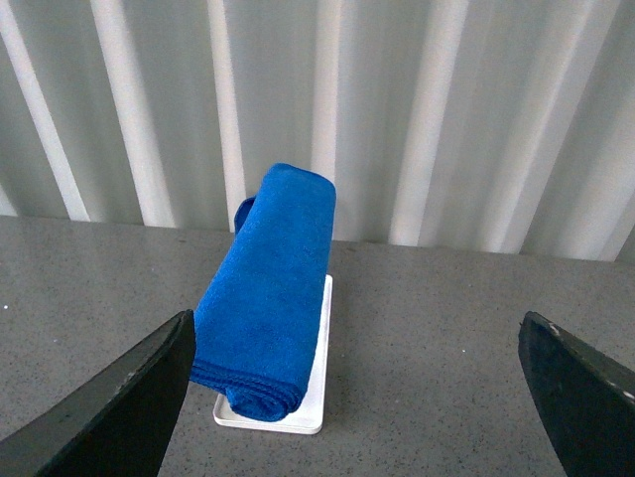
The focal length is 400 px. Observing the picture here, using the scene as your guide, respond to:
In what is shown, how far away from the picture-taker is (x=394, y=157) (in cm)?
62.7

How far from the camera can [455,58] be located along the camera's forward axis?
0.516m

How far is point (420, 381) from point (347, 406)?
0.090m

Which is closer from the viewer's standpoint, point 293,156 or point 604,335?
point 604,335

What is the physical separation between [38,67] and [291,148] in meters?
0.376

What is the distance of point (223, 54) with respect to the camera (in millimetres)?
528

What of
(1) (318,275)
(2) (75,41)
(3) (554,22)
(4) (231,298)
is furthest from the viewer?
(2) (75,41)

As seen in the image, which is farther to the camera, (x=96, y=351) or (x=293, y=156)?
(x=293, y=156)

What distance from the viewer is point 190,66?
22.87 inches

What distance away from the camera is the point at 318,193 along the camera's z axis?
0.496 metres

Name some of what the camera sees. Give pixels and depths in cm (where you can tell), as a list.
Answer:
- white tray (322, 348)
- towel (269, 278): 34.2 cm

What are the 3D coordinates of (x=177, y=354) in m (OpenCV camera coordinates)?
(-0.031, 0.025, 0.088)

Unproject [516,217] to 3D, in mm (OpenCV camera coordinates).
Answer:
(323, -45, 640)

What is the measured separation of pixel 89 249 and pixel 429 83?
1.880 feet

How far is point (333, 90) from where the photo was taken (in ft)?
1.805

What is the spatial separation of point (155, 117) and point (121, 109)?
1.95 inches

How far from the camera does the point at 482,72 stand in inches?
21.55

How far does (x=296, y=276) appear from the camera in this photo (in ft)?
1.171
